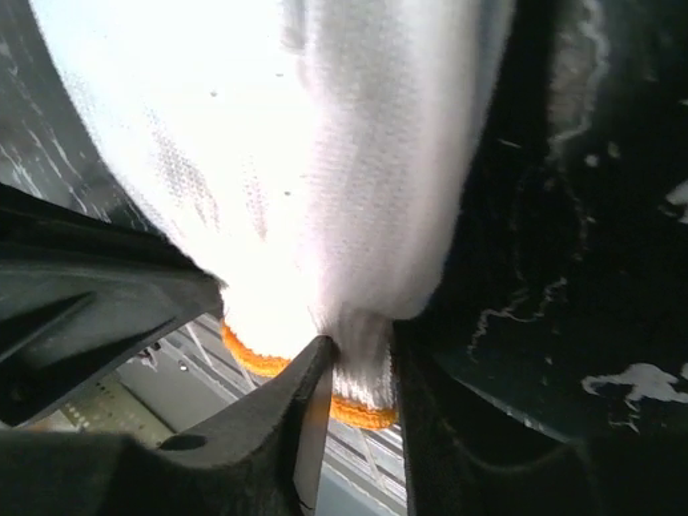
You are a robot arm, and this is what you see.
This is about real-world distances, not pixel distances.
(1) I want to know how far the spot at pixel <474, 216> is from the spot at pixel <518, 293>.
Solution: 0.7 in.
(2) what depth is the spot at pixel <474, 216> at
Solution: 4.0 in.
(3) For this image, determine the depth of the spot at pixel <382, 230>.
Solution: 4.0 in.
